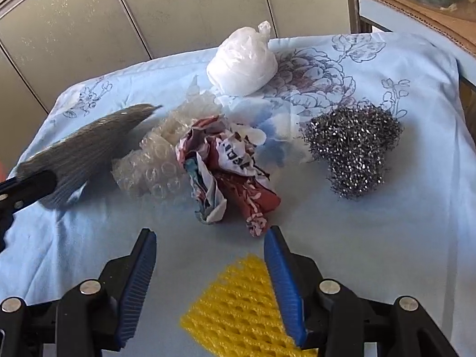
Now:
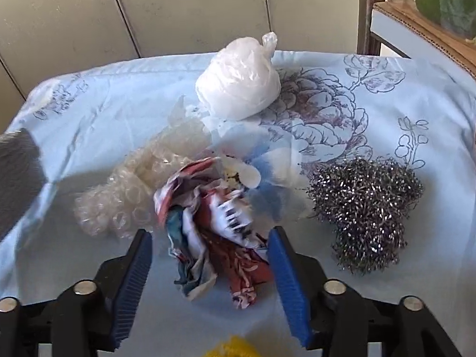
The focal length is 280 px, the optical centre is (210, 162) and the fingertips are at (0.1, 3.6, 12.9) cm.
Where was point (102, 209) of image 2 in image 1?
[135, 167]
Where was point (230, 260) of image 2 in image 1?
[238, 191]
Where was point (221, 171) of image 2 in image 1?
[228, 125]
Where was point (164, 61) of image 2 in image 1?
[178, 58]
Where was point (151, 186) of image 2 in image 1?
[175, 144]
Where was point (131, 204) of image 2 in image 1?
[160, 160]
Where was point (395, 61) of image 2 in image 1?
[377, 35]
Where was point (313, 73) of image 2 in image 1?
[305, 52]
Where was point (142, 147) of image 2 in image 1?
[166, 117]
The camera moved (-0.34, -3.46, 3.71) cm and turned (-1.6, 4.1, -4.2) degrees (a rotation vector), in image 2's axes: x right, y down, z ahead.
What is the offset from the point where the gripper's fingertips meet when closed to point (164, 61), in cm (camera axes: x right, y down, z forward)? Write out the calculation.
Match in image 1: (178, 58)
Lens distortion: too large to triangulate
Depth by eye: about 29.4 cm
Right of the camera: about -5.1 cm
Down from the camera: about -11.2 cm
Offset = (right, down, depth) - fingertips = (-5.1, -11.2, 29.4) - (0.1, 3.6, 12.9) = (-5.2, -14.8, 16.5) cm
Between the fingers? no
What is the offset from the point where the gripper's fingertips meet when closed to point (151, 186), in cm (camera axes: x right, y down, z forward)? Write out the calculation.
Match in image 1: (175, 144)
Lens distortion: small
Without the rotation = (175, 144) rotated by (1.6, -4.1, 4.2) degrees = (156, 133)
Parallax in y = 133 - 186 = -53 px
Pixels from centre = 133 - 162 = -29 px
Depth = (focal length * move down - pixels from centre * move ahead) / parallax = (280 * (-3.46) - (-29) * 3.71) / (-53) = (-968.8 - (-107.59)) / (-53) = -861.21 / (-53) = 16.2 cm
Right of the camera = (x - centre x) * depth / focal length = (151 - 210) * 16.2 / 280 = -3.4 cm
Down from the camera = (y - centre y) * depth / focal length = (186 - 162) * 16.2 / 280 = 1.4 cm
Offset = (right, down, depth) - fingertips = (-3.4, 1.4, 16.2) - (0.1, 3.6, 12.9) = (-3.5, -2.2, 3.3) cm
Between the fingers? no
